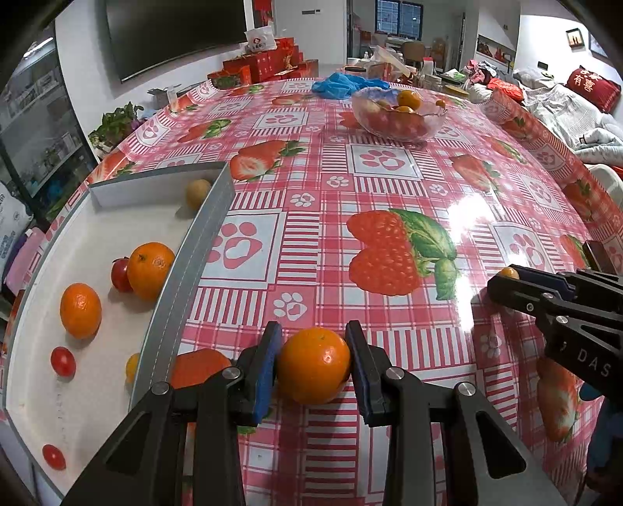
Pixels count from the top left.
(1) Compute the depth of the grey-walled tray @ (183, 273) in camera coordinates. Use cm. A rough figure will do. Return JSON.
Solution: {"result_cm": 13}
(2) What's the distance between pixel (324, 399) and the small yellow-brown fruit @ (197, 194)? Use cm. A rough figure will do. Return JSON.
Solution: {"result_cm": 17}
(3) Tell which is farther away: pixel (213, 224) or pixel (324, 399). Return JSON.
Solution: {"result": "pixel (213, 224)"}
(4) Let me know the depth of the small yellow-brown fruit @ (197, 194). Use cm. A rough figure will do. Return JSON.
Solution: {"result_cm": 17}
